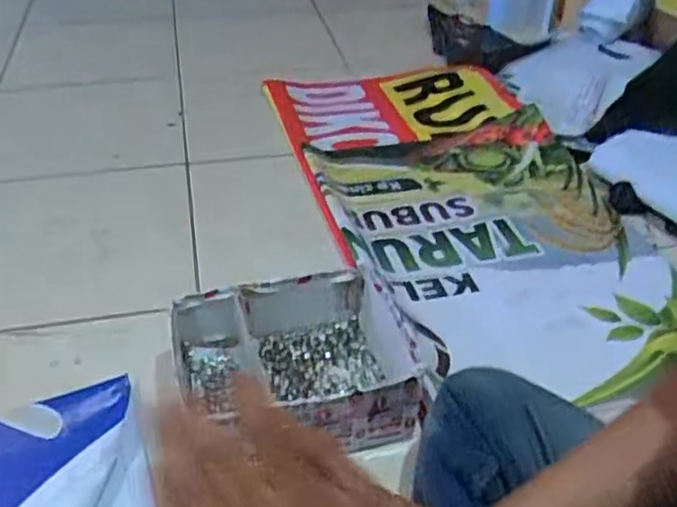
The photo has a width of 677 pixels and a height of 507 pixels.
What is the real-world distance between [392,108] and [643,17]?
0.684 metres

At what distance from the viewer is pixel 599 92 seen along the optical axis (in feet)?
4.801

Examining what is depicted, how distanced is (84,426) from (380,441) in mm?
344

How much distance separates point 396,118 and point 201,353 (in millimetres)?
782

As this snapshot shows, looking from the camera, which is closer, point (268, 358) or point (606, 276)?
point (268, 358)

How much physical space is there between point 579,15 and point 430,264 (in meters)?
0.982

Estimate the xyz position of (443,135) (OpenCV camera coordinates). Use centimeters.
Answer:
(21.4, -24.0, 140.8)

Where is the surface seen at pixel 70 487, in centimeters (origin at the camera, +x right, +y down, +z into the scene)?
(-28.2, 24.6, 72.8)

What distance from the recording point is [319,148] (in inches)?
54.15

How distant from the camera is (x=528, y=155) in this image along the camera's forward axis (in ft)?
4.312

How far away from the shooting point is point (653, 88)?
1.288 m

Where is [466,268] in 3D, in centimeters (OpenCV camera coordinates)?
(20.0, 2.3, 108.4)

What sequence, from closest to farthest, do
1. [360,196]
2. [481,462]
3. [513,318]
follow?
[481,462], [513,318], [360,196]

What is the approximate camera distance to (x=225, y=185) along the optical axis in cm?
131.5

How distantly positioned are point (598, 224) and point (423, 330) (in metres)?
0.424

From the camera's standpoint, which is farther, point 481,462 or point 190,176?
point 190,176

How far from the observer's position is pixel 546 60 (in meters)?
1.644

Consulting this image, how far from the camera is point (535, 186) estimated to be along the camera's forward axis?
1.250 m

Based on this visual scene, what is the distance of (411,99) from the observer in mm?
1528

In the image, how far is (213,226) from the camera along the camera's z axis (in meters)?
1.330

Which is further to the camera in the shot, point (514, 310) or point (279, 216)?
point (279, 216)

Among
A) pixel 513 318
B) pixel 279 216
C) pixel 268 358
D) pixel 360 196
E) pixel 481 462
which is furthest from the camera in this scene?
pixel 279 216

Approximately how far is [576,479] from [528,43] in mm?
1512
